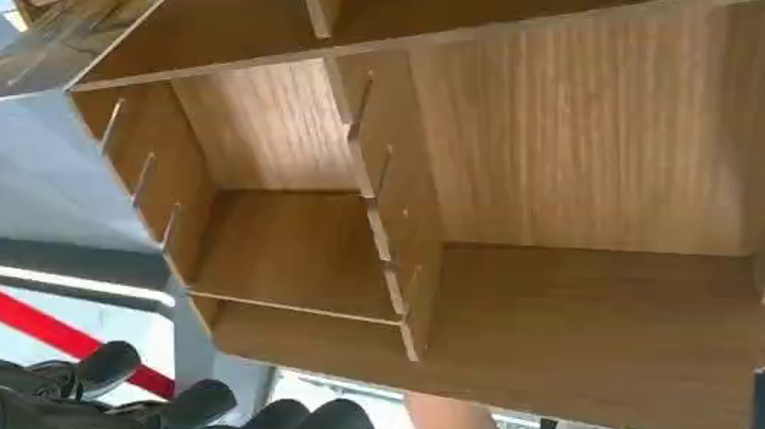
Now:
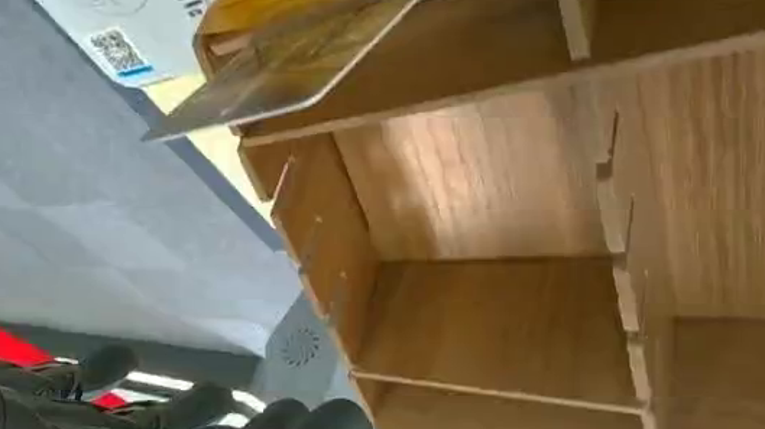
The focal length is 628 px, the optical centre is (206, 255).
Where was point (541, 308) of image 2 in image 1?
[340, 236]
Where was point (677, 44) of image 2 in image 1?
[389, 33]
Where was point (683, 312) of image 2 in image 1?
[451, 238]
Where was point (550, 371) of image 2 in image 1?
[339, 291]
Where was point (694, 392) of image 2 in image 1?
[450, 305]
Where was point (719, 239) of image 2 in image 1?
[472, 180]
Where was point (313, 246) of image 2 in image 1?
[145, 180]
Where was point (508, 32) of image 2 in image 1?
[282, 2]
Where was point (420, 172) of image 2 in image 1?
[243, 112]
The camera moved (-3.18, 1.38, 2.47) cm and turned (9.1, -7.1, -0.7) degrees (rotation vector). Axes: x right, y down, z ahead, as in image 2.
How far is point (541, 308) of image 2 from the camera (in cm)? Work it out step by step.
Same point in image 1: (340, 236)
Lens distortion: small
Without the rotation = (340, 236) rotated by (-9.1, 7.1, 0.7) degrees = (425, 340)
Shift in x = 425 - 541 = -116 px
Pixels from centre = 425 - 206 = 219 px
Depth = (focal length * move right - pixels from centre * move ahead) / shift = (628 * (-3.18) - 219 * 2.47) / (-116) = (-1997.04 - 540.93) / (-116) = -2537.97 / (-116) = 21.9 cm
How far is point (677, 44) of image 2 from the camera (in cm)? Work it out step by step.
Same point in image 1: (389, 33)
Lens distortion: small
Without the rotation = (389, 33) rotated by (-9.1, 7.1, 0.7) degrees = (469, 136)
Shift in x = 469 - 677 = -208 px
Pixels from centre = 469 - 206 = 263 px
Depth = (focal length * move right - pixels from centre * move ahead) / shift = (628 * (-3.18) - 263 * 2.47) / (-208) = (-1997.04 - 649.61) / (-208) = -2646.65 / (-208) = 12.7 cm
